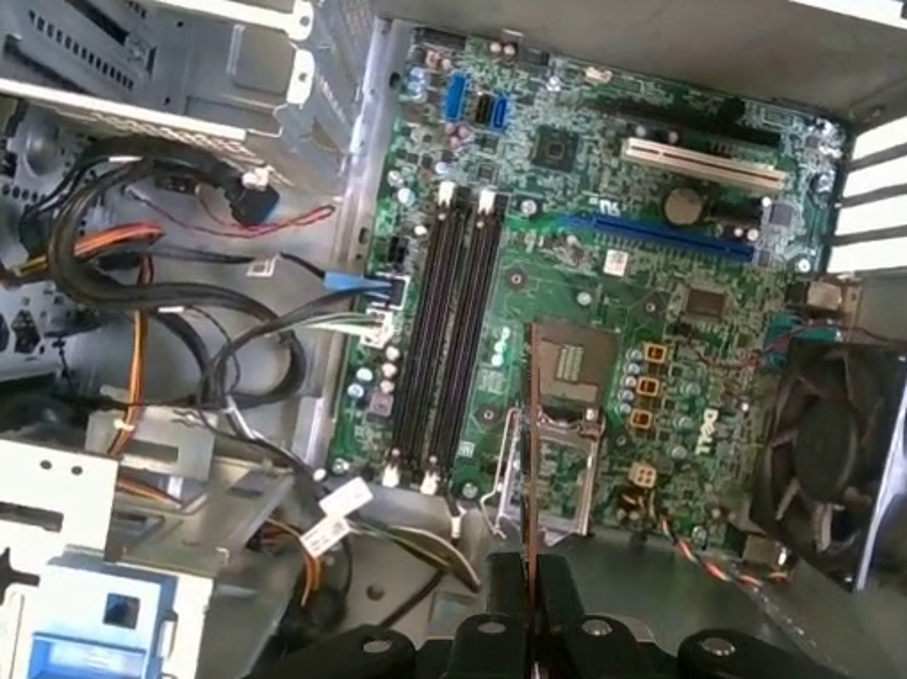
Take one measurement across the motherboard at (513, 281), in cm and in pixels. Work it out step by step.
Real size: about 22.4 cm
Edge pixels: (371, 248), (770, 343)
Size in pixels = sqrt((770 - 371)^2 + (343 - 248)^2) = 410 px
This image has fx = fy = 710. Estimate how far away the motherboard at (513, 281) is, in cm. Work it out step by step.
Depth = focal length * real size / size in pixels = 710 * 22.4 / 410 = 38.8 cm
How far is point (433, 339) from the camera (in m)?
0.373
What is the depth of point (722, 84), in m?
0.368
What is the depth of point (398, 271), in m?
0.372
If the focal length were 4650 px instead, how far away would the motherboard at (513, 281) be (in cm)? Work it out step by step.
Depth = focal length * real size / size in pixels = 4650 * 22.4 / 410 = 254.0 cm
